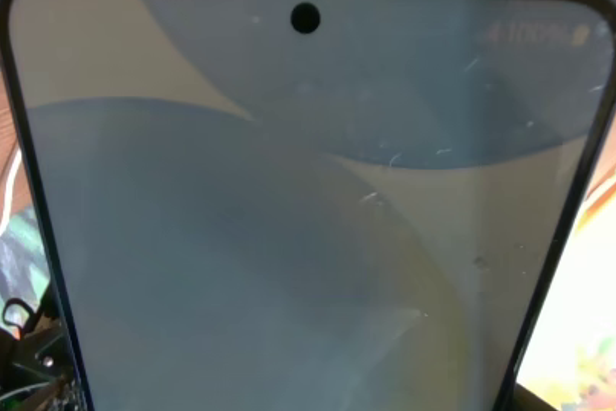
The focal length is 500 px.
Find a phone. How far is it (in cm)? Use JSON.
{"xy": [312, 130], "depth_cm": 6.6}
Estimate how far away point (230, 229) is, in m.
0.073
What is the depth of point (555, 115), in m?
0.063
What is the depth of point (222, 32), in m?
0.061
